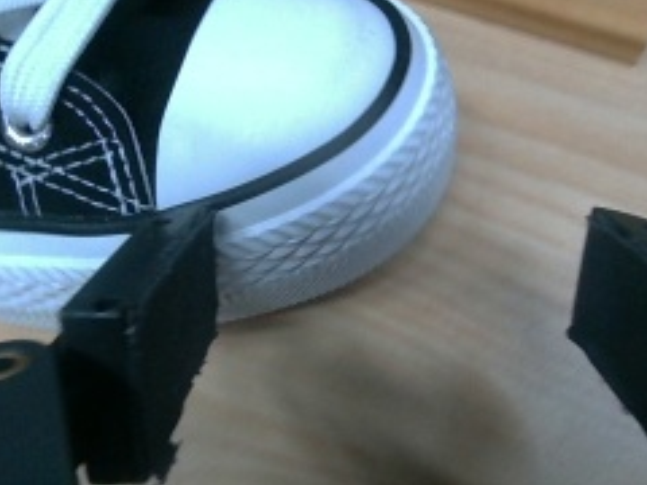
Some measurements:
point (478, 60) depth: 0.166 meters
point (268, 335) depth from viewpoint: 0.128 meters
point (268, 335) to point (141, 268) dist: 0.059 meters
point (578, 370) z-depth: 0.122 meters
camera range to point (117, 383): 0.065 meters
